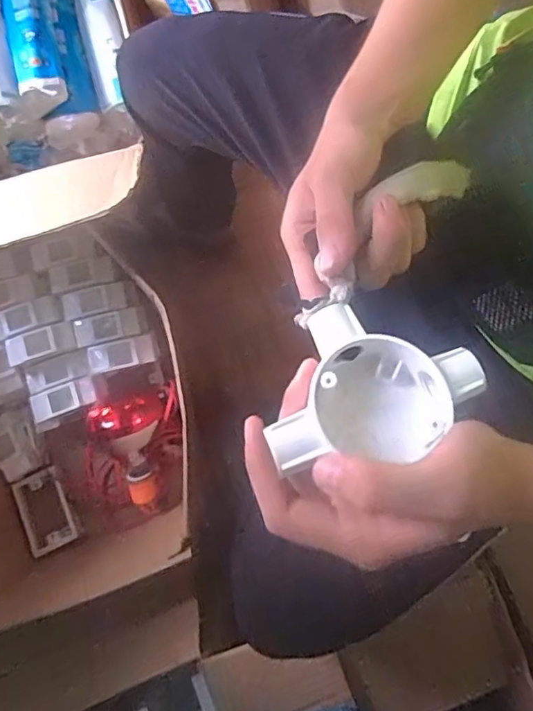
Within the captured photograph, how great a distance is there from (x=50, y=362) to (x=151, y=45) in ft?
1.810

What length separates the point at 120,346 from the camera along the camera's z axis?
85.3 centimetres

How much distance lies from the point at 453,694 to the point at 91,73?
1.033 meters

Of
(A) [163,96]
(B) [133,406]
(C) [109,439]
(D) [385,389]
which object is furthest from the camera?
(B) [133,406]

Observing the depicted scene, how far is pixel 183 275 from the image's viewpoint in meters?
0.997

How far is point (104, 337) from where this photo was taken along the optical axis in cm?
87.0

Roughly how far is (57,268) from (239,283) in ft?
1.108

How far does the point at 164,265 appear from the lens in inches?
38.65

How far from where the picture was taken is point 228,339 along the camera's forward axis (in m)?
1.033

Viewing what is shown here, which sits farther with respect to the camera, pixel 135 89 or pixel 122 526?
pixel 122 526

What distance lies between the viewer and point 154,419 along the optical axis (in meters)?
0.864

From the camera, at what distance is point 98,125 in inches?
34.53

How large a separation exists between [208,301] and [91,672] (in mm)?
558

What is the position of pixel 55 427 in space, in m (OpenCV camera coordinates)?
(-0.367, 0.106, 0.978)

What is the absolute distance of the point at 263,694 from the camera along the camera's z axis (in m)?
0.710

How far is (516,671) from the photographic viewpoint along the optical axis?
0.760 meters

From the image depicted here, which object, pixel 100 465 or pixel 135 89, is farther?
pixel 100 465

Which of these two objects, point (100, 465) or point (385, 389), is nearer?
point (385, 389)

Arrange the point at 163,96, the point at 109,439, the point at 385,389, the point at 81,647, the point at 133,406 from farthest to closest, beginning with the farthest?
the point at 133,406 > the point at 109,439 > the point at 81,647 > the point at 163,96 > the point at 385,389

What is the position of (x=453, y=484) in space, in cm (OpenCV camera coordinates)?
(7.5, 4.7, 23.3)

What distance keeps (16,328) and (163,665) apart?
1.611ft

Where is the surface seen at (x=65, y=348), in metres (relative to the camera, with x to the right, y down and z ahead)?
(-0.322, -0.023, 0.869)

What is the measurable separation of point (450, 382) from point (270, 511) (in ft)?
0.339
